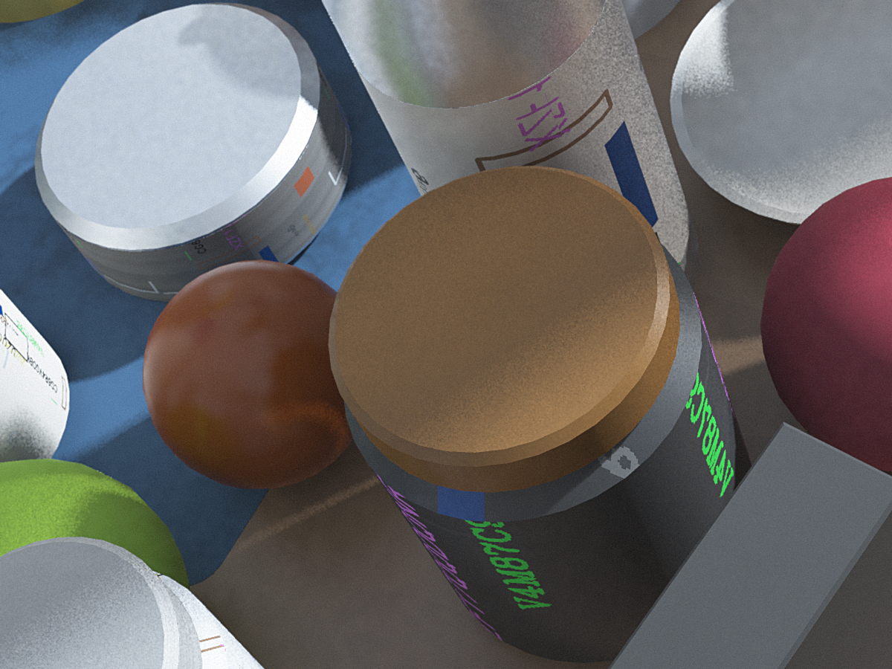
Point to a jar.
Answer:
(537,402)

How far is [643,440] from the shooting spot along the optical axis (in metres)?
0.383

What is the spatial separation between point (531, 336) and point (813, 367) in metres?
0.071

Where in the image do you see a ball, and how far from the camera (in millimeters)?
[247,376], 457 millimeters

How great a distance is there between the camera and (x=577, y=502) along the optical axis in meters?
0.383

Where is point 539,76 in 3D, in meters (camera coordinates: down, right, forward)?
(-0.054, 0.019, 0.404)

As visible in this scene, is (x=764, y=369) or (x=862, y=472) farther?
(x=764, y=369)

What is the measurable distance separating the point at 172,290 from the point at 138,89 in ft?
0.190

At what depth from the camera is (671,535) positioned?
409 millimetres

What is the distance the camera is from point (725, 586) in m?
0.351

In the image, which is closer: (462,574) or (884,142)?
(462,574)

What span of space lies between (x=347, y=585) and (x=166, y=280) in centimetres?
10.4

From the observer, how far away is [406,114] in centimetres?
41.6

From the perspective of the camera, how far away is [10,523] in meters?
0.436

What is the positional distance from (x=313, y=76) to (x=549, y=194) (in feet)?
0.484

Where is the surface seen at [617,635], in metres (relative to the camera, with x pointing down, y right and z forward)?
(0.067, 0.038, 0.433)

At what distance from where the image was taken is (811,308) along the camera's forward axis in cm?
41.5

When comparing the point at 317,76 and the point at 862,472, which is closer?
the point at 862,472

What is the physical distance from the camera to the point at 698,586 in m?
0.353
